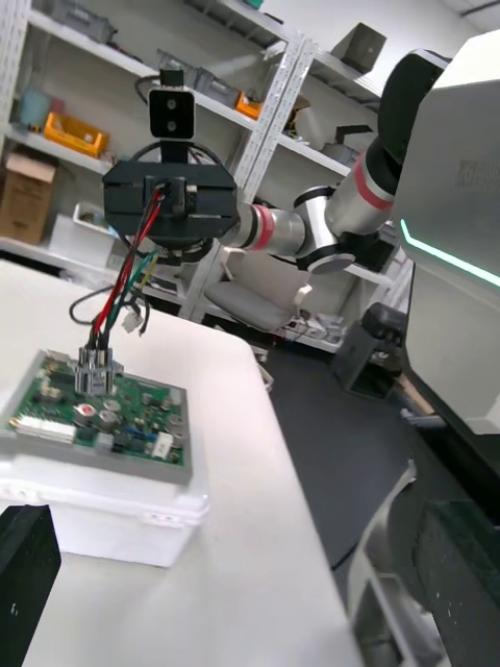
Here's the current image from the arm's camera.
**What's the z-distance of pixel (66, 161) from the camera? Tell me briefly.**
The camera is 2.702 m from pixel (66, 161).

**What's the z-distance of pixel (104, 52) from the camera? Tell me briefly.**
The camera is 2.253 m from pixel (104, 52).

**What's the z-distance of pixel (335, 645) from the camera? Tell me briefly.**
The camera is 0.482 m from pixel (335, 645).

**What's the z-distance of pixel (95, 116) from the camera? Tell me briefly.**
The camera is 2.738 m from pixel (95, 116).

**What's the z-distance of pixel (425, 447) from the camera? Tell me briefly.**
The camera is 0.365 m from pixel (425, 447).

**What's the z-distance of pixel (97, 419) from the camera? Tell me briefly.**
The camera is 0.429 m from pixel (97, 419).

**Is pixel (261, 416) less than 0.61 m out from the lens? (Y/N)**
N

